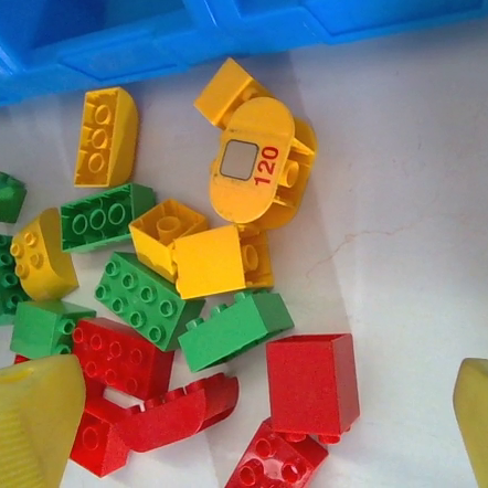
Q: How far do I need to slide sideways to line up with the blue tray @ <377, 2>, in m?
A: 0.044 meters right, approximately.
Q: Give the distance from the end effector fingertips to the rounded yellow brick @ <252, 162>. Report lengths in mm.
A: It's 132 millimeters.
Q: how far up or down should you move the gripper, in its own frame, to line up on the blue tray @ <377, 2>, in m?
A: You'd move 0.074 meters up.
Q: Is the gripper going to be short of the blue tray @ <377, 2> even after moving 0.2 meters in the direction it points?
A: no
